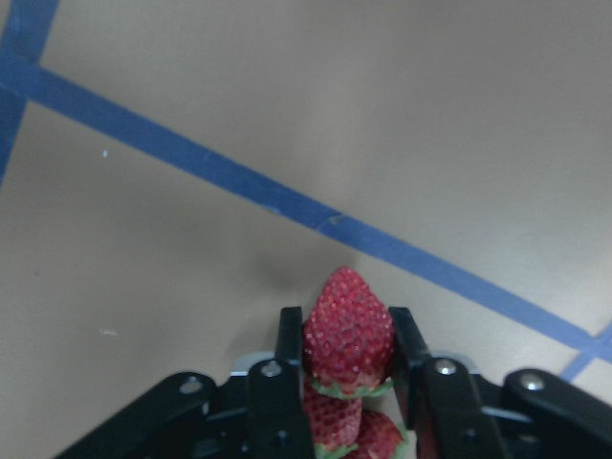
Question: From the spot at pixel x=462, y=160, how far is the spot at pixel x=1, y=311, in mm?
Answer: The direct distance between the spot at pixel x=462, y=160 and the spot at pixel x=1, y=311 works out to 163 millimeters.

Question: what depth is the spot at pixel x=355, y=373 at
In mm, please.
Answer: The z-distance from the camera to the spot at pixel x=355, y=373 is 129 millimeters.

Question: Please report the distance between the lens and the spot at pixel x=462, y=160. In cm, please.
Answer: Looking through the camera, the spot at pixel x=462, y=160 is about 14.7 centimeters away.

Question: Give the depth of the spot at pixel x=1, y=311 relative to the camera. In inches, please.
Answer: From where the picture was taken, the spot at pixel x=1, y=311 is about 5.9 inches away.

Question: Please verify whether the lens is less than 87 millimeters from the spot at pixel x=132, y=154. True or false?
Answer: False

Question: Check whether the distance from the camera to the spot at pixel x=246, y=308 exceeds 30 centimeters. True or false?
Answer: False

